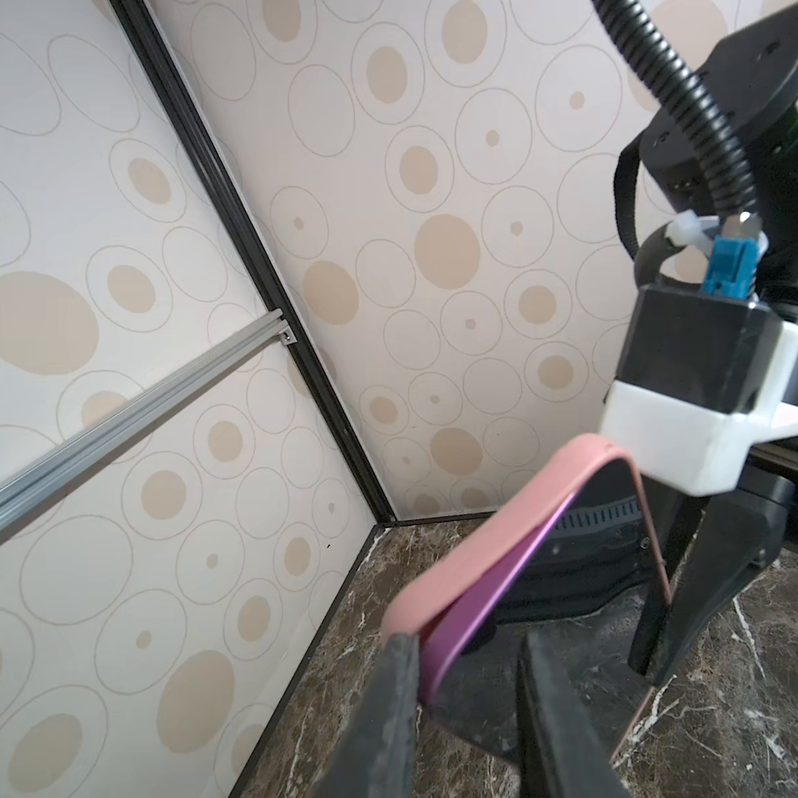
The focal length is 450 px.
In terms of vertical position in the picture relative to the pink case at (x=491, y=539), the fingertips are further down.
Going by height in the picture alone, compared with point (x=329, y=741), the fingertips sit higher.
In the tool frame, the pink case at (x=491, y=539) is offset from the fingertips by 0.6 cm to the right, 1.8 cm up and 1.3 cm forward.
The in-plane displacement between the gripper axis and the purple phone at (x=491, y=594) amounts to 0.6 cm to the right and 1.4 cm up.
